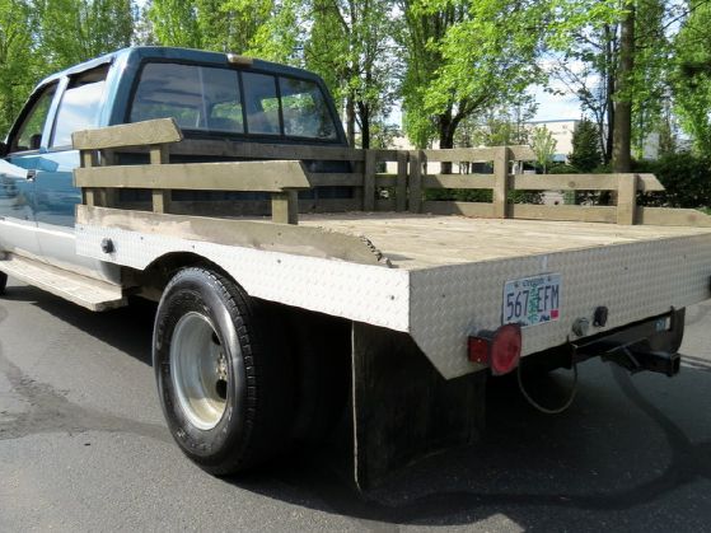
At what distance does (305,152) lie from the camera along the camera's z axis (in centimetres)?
513

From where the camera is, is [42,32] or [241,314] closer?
[241,314]

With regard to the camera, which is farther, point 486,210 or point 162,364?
point 486,210

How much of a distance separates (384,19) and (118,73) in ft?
46.0

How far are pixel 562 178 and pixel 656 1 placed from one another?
486 inches

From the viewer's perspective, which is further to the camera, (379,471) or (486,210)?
(486,210)

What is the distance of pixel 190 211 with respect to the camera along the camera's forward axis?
14.3 ft

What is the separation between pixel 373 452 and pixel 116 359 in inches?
126

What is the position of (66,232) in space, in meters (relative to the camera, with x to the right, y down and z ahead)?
(-2.19, -0.26, 5.02)

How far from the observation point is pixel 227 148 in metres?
4.75

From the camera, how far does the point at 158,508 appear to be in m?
2.86

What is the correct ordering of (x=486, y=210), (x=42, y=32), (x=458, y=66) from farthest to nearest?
(x=42, y=32) > (x=458, y=66) > (x=486, y=210)

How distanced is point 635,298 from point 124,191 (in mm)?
3175

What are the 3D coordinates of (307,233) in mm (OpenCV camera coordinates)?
(-181, -124, 2486)

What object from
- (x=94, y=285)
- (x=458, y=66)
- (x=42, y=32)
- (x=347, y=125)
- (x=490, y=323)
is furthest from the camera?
(x=42, y=32)

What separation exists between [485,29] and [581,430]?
11.3m

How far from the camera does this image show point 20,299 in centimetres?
726

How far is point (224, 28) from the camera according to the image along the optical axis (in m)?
23.3

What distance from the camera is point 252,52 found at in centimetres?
1816

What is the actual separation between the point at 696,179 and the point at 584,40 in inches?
227

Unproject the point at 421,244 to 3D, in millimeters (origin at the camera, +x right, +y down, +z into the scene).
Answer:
(312, -102, 3146)

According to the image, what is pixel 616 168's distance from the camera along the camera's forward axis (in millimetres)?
15963

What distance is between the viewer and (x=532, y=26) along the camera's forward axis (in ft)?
44.1
